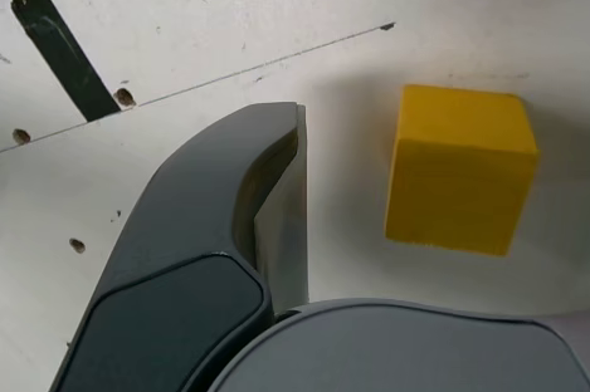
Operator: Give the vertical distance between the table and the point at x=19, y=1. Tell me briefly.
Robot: It's 0 mm up.
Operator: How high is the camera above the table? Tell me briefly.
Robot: It's 170 mm up.
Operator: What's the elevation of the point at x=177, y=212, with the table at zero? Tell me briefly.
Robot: Its height is 109 mm.
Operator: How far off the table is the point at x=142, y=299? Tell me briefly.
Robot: Its height is 127 mm.
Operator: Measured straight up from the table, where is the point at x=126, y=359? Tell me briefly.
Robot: Its height is 136 mm.
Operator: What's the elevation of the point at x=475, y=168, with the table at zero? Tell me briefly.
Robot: It's 46 mm up.
